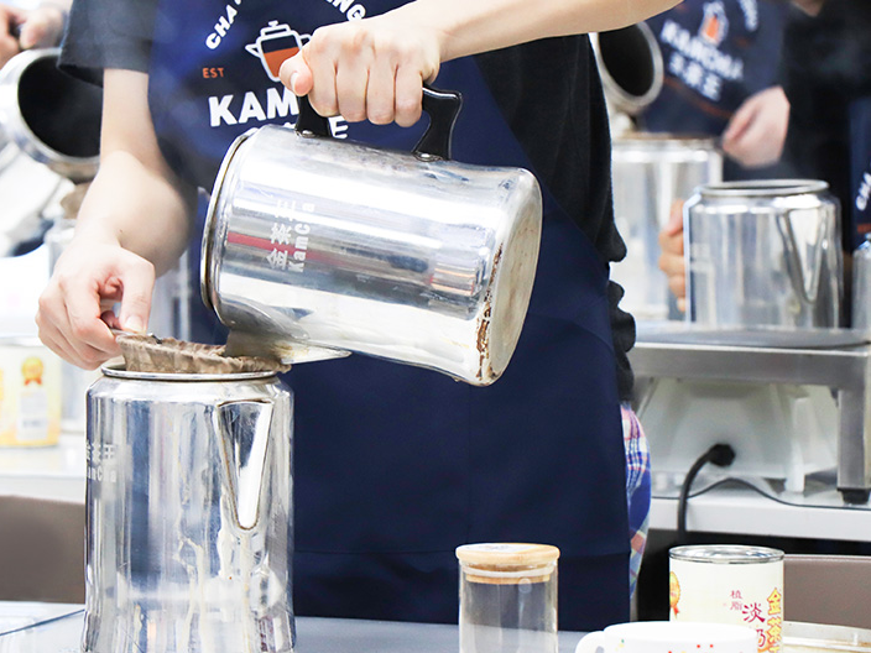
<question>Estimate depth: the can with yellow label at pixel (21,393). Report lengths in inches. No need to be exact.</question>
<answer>About 89 inches</answer>
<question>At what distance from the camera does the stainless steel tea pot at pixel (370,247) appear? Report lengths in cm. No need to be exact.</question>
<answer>About 126 centimeters</answer>
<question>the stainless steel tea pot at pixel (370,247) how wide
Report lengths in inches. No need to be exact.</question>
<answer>About 6 inches</answer>
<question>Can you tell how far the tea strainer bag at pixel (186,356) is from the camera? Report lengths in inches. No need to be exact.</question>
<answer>About 51 inches</answer>
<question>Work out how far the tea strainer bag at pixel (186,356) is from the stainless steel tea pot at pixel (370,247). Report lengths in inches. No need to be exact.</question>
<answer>About 5 inches</answer>
